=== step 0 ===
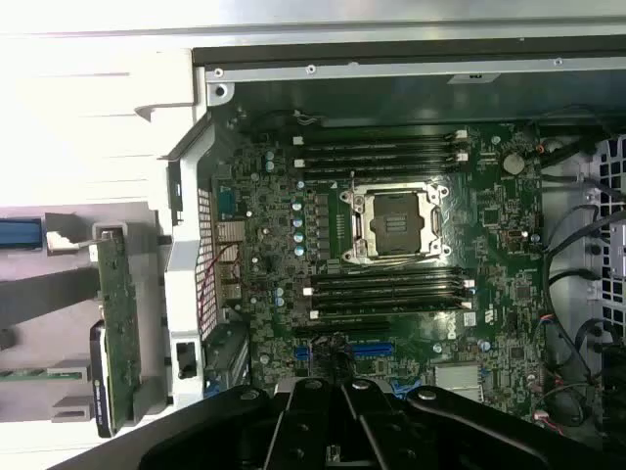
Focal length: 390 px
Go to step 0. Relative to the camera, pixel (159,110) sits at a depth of 21 cm.
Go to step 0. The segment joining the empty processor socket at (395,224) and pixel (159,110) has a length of 23 cm.
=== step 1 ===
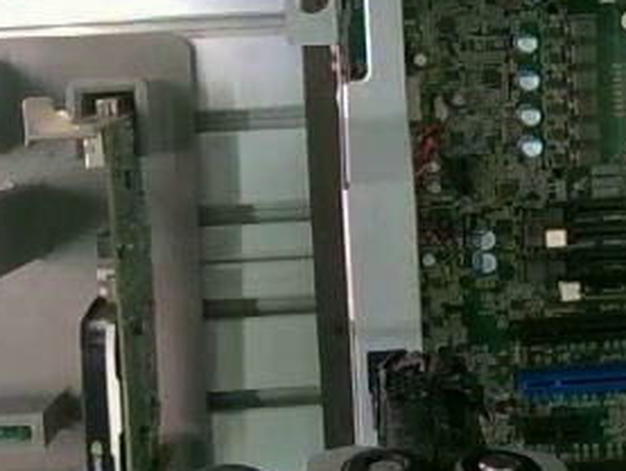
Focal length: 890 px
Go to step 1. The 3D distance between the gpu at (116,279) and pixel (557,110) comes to 18 cm.
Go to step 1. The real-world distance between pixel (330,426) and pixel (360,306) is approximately 18 cm.
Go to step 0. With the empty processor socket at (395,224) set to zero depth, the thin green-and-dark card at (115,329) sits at -5 cm.
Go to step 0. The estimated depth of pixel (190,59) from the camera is 20 cm.
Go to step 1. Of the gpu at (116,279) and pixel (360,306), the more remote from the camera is the gpu at (116,279).
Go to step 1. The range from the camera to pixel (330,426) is 38 cm.
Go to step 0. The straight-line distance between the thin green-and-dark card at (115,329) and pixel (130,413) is 8 cm.
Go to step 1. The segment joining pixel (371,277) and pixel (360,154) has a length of 3 cm.
